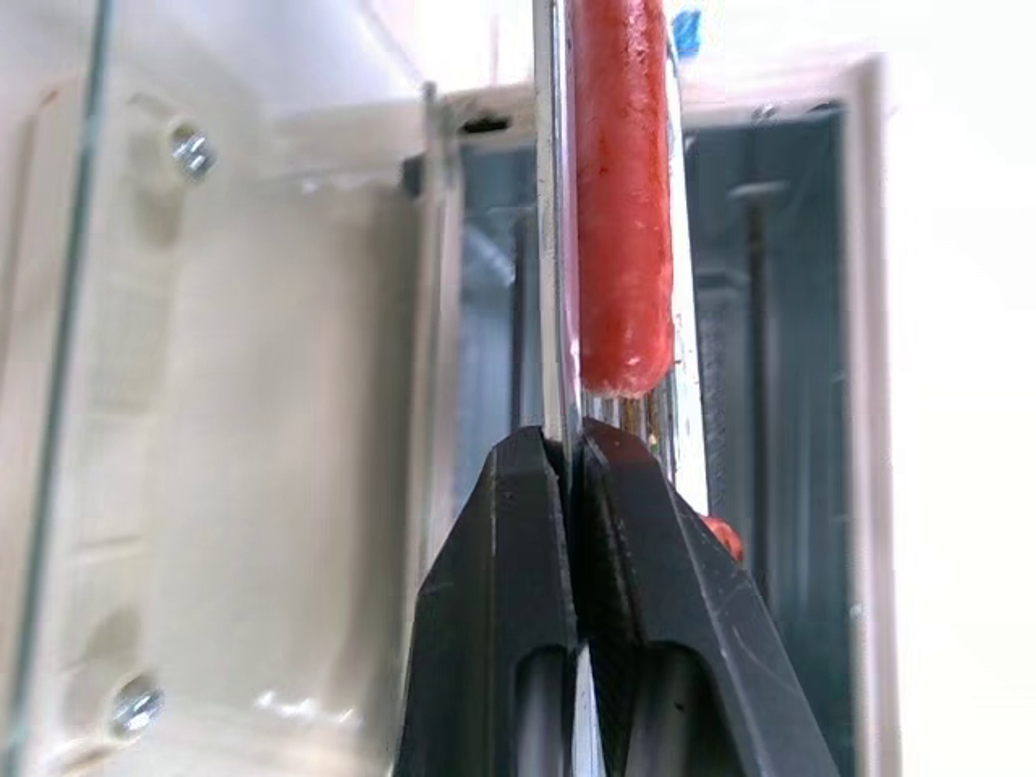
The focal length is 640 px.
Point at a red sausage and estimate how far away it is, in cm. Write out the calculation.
Pixel: (620, 33)
Opposite edges: (578, 198), (667, 196)
Size in pixels = √((667 − 578)² + (198 − 196)²) = 89 px
True size ≈ 1.4 cm
Depth = focal length × true size / size in pixels = 640 × 1.4 / 89 = 10.1 cm
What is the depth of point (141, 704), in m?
0.15
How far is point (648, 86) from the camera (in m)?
0.10
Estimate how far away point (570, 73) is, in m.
0.10
